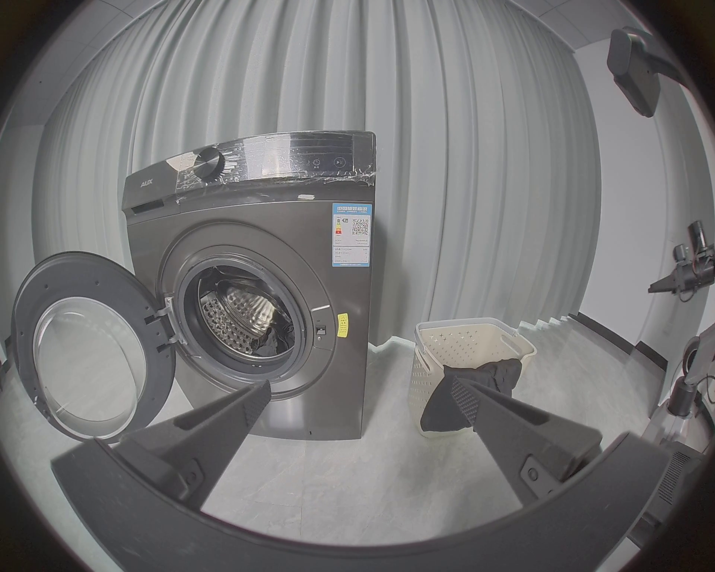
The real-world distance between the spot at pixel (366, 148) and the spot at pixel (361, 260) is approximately 0.195 meters.
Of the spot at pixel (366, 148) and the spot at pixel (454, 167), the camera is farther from the spot at pixel (454, 167).
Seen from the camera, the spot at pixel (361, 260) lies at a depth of 0.347 meters.
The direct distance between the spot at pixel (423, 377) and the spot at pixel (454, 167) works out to 0.957 meters.
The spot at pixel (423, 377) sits 0.544 meters from the camera.
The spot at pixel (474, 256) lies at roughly 0.984 meters from the camera.
